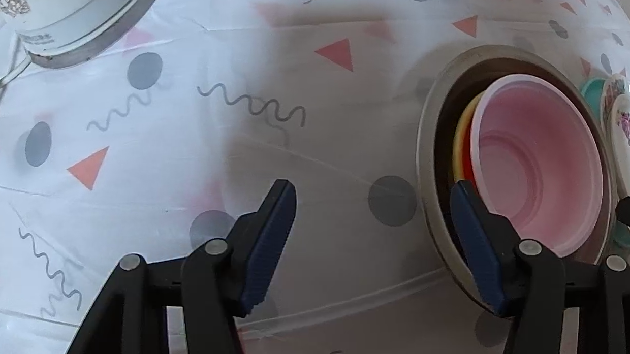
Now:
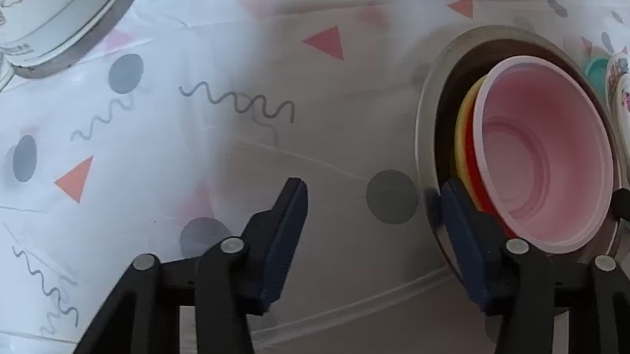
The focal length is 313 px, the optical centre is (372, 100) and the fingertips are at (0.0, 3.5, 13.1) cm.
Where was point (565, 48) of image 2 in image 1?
[563, 68]
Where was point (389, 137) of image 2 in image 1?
[392, 145]
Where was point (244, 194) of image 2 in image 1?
[253, 191]
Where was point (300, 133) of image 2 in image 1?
[309, 137]
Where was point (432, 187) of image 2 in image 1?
[430, 194]
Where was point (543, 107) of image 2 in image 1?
[538, 124]
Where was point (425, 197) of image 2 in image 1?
[423, 202]
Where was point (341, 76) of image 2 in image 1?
[349, 86]
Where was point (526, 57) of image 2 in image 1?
[523, 76]
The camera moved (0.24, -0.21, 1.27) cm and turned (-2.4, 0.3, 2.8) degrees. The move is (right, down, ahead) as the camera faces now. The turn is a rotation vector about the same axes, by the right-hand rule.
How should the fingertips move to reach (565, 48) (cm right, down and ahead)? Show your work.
Same point in image 1: (563, 68)
Lens distortion: too large to triangulate
Depth ≈ 27.1 cm
Right of the camera ≈ 19.6 cm
Down from the camera ≈ -5.3 cm
Offset = (right, down, depth) - fingertips = (19.6, -5.3, 27.1) - (0.0, 3.5, 13.1) = (19.6, -8.8, 14.0) cm
Would closing now pinch that exact spot? no
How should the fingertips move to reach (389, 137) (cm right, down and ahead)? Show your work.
Same point in image 1: (392, 145)
Lens distortion: small
Corrected for the turn = (392, 145) rotated by (2.4, -0.3, -2.8) degrees = (392, 131)
Parallax in y = 131 - 137 = -6 px, too small to triangulate
Depth ≈ 17.6 cm
Right of the camera = (x - centre x) · depth / focal length = (389 - 372) · 17.6 / 313 = 1.0 cm
Down from the camera = (y - centre y) · depth / focal length = (137 - 100) · 17.6 / 313 = 2.1 cm
Offset = (right, down, depth) - fingertips = (1.0, 2.1, 17.6) - (0.0, 3.5, 13.1) = (1.0, -1.4, 4.5) cm
Would closing now pinch that exact spot? no
